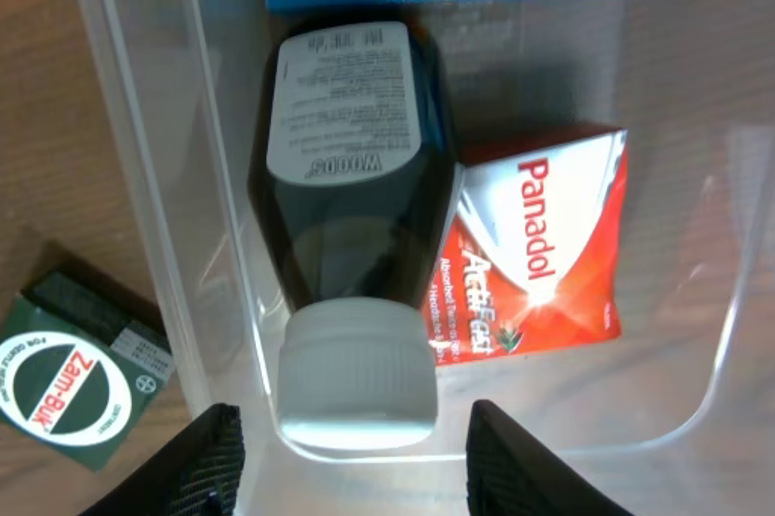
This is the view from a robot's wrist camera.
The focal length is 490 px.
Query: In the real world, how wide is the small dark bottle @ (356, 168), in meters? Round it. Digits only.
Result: 0.04
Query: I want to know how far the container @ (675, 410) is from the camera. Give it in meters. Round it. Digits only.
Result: 0.21
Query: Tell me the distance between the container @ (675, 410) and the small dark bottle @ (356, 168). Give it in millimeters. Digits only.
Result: 201
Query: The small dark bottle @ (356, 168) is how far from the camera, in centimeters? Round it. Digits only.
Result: 11
